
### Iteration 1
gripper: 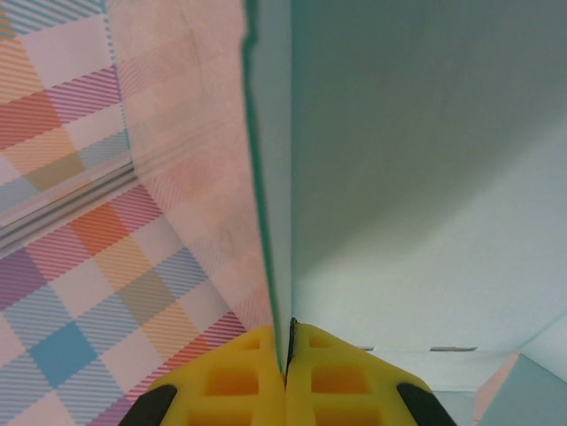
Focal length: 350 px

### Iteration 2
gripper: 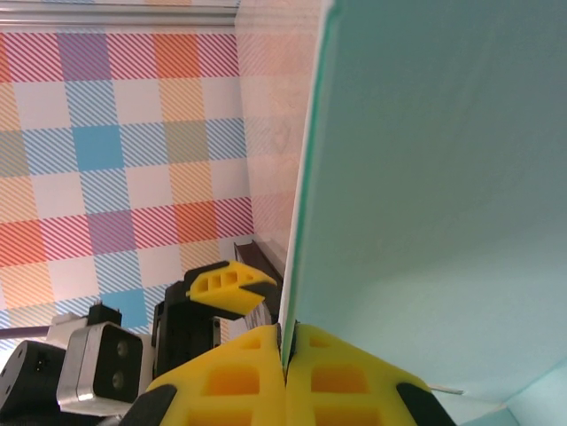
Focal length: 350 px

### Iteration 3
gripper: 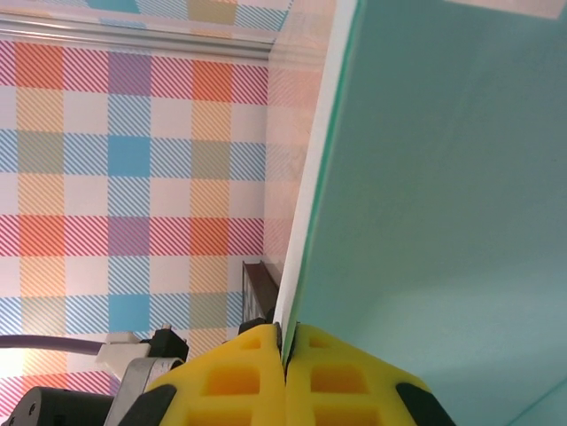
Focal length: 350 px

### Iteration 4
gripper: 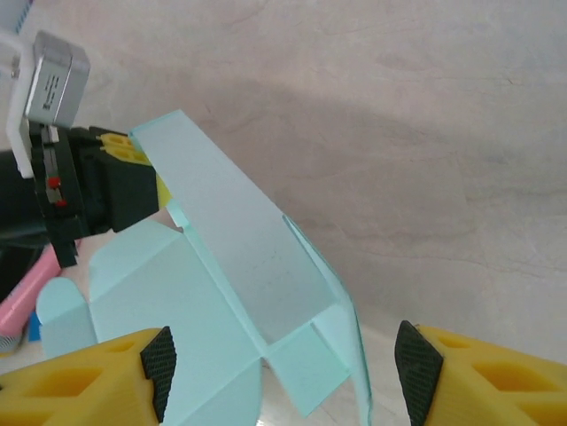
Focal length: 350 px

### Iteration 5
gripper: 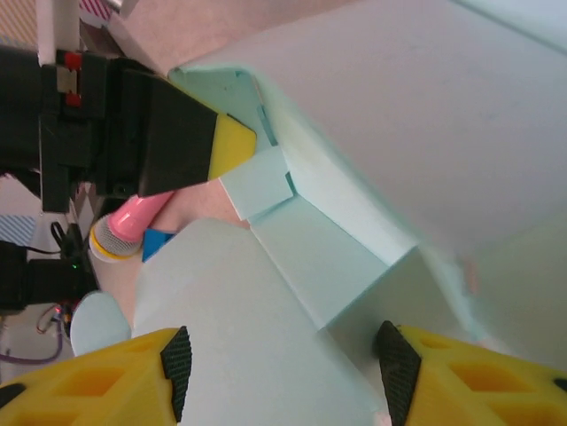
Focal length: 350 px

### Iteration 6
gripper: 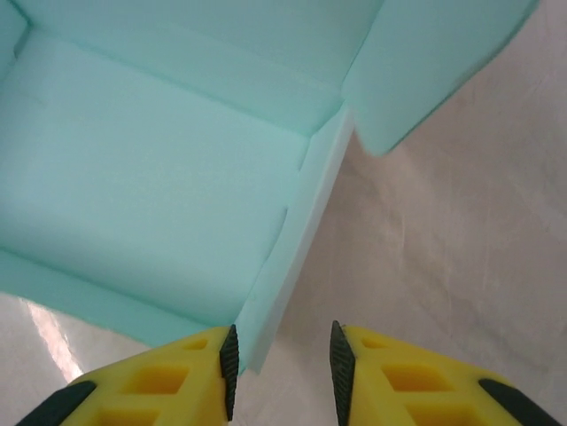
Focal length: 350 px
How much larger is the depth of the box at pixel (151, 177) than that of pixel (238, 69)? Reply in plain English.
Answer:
Along the viewing axis, the box at pixel (151, 177) lies beyond pixel (238, 69) by 21 millimetres.
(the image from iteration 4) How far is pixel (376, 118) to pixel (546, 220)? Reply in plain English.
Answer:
A straight line from pixel (376, 118) to pixel (546, 220) would be 142 millimetres long.
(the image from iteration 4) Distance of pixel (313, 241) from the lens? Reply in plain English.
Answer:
Pixel (313, 241) lies at roughly 290 millimetres from the camera.
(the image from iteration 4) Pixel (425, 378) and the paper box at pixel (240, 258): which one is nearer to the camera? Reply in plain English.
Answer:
When pixel (425, 378) and the paper box at pixel (240, 258) are compared by distance to the camera, the closer is pixel (425, 378).
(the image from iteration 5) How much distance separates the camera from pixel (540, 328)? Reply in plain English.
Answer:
Seen from the camera, pixel (540, 328) lies at a depth of 141 millimetres.
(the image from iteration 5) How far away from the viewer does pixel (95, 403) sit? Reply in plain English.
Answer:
Measured from the camera, pixel (95, 403) is 58 millimetres away.
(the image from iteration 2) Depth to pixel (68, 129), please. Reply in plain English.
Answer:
The distance from the camera to pixel (68, 129) comes out to 679 millimetres.
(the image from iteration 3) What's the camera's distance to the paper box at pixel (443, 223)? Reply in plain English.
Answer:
The z-distance from the camera to the paper box at pixel (443, 223) is 106 millimetres.
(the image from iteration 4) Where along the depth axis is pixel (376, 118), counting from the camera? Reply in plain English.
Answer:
Relative to the camera, pixel (376, 118) sits at a depth of 291 millimetres.
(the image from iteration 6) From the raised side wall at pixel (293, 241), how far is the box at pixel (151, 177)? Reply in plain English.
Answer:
In the real scene, the raised side wall at pixel (293, 241) and the box at pixel (151, 177) are separated by 70 millimetres, point to point.
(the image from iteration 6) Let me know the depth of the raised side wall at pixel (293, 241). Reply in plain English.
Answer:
The camera is separated from the raised side wall at pixel (293, 241) by 156 millimetres.
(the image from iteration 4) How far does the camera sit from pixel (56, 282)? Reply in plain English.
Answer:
Measured from the camera, pixel (56, 282) is 301 millimetres away.
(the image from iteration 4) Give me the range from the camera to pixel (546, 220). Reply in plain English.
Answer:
The camera sees pixel (546, 220) at a depth of 223 millimetres.
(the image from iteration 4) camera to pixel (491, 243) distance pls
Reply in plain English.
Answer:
The estimated depth of pixel (491, 243) from the camera is 234 millimetres.
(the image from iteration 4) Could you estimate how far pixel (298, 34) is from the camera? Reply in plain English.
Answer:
The estimated depth of pixel (298, 34) from the camera is 348 millimetres.
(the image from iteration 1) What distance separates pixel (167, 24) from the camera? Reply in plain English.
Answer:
The distance from the camera to pixel (167, 24) comes out to 255 millimetres.
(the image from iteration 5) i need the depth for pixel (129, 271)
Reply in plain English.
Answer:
The camera is separated from pixel (129, 271) by 404 millimetres.
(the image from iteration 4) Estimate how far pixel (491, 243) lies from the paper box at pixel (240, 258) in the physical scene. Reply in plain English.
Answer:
Going straight from the paper box at pixel (240, 258) to pixel (491, 243) covers 181 millimetres.
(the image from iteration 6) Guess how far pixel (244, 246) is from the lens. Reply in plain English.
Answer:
From the look of it, pixel (244, 246) is 159 millimetres from the camera.
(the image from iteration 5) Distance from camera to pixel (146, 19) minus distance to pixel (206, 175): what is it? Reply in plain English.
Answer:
The depth of pixel (146, 19) exceeds that of pixel (206, 175) by 265 millimetres.
